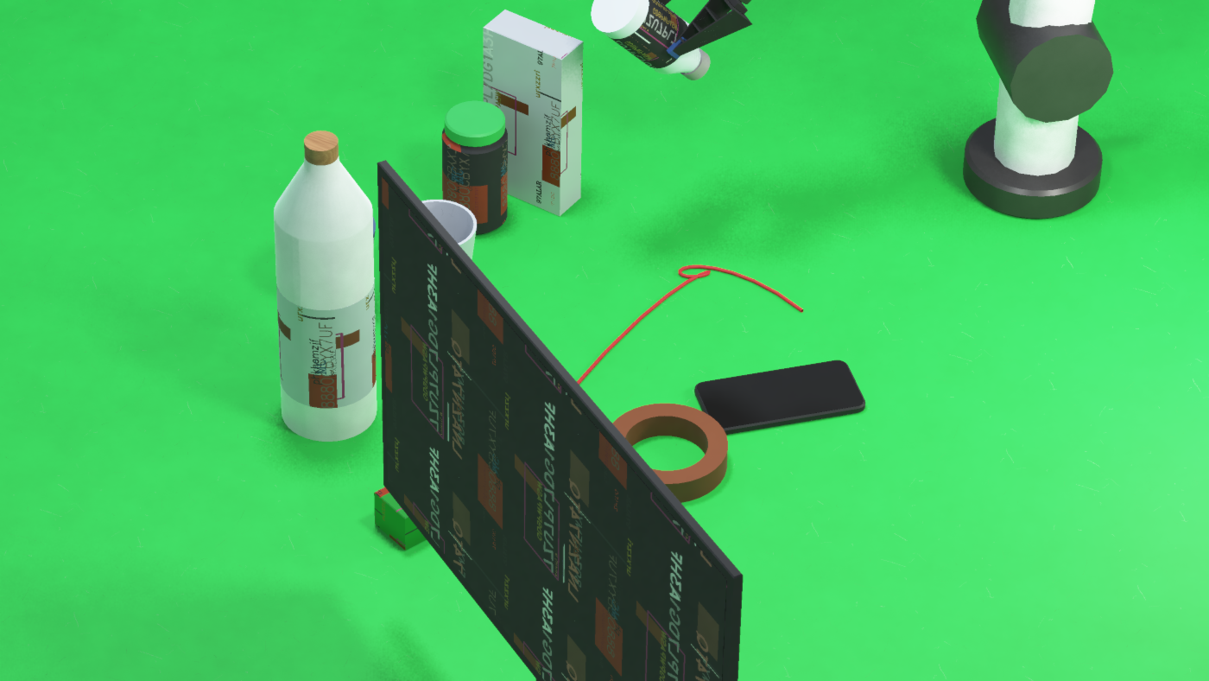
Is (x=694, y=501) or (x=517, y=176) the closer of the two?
(x=694, y=501)

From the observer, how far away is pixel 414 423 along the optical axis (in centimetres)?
370.4

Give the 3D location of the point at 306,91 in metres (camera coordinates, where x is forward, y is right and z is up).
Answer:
(4.473, -0.301, 0.251)

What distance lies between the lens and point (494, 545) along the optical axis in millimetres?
3628

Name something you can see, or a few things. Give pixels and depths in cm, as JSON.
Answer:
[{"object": "box", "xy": [537, 107], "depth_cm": 425.6}]

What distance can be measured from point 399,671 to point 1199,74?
1185 mm

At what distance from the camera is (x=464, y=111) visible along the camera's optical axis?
4.25 metres

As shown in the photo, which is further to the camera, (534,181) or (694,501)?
(534,181)

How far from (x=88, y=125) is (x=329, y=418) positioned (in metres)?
0.55

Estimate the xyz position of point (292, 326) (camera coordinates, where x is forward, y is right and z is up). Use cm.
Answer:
(398.5, -28.1, 1.3)

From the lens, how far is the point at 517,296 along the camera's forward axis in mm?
4225

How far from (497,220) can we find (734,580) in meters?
1.12

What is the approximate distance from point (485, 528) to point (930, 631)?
464mm

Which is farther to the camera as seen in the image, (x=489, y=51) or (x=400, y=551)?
(x=489, y=51)

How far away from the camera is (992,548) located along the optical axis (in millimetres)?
3961

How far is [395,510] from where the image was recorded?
392.9 cm

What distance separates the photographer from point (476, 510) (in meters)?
3.64

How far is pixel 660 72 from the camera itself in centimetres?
417.2
